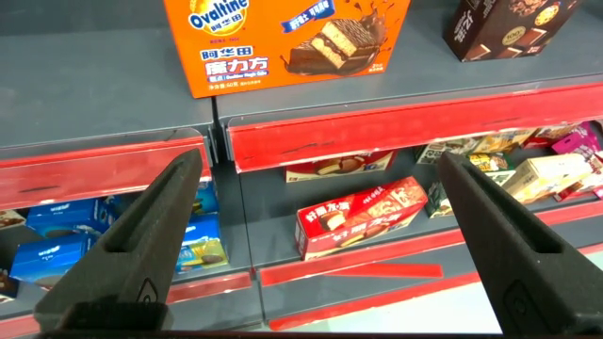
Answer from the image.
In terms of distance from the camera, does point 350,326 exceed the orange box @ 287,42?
yes
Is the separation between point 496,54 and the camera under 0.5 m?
yes
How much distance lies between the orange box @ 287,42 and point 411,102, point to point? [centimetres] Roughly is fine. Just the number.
12
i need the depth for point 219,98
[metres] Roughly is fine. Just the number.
0.26
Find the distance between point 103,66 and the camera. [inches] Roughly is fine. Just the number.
11
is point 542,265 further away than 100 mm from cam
no
